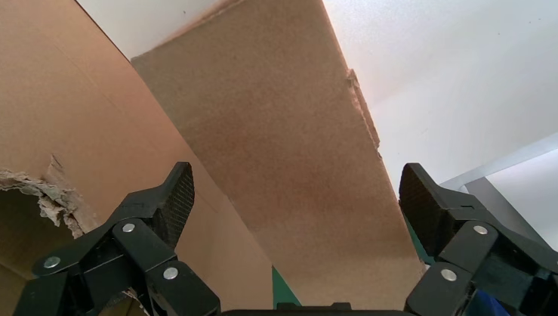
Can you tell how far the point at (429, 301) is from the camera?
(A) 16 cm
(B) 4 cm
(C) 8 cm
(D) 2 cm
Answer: (C) 8 cm
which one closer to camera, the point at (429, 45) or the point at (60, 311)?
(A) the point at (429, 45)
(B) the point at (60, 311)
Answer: (B) the point at (60, 311)
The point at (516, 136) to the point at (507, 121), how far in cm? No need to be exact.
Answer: 3 cm
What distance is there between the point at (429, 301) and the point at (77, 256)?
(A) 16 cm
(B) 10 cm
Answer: (B) 10 cm
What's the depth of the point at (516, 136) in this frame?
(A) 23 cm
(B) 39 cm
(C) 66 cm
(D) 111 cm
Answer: (B) 39 cm
